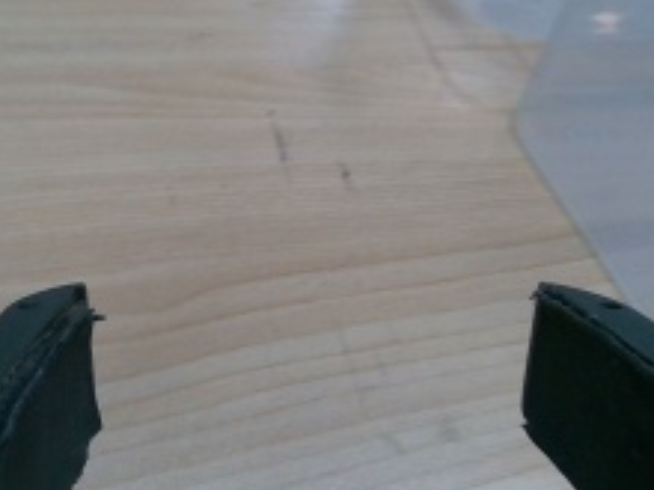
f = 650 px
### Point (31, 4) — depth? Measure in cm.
27.5 cm, roughly.

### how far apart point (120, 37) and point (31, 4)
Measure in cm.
Roughly 4.6 cm in a straight line.

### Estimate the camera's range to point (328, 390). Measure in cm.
That's 17.6 cm.

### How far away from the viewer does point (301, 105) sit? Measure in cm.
Its depth is about 26.0 cm.

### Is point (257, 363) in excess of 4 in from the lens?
Yes.

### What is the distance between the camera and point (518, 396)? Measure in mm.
Roughly 187 mm from the viewpoint.

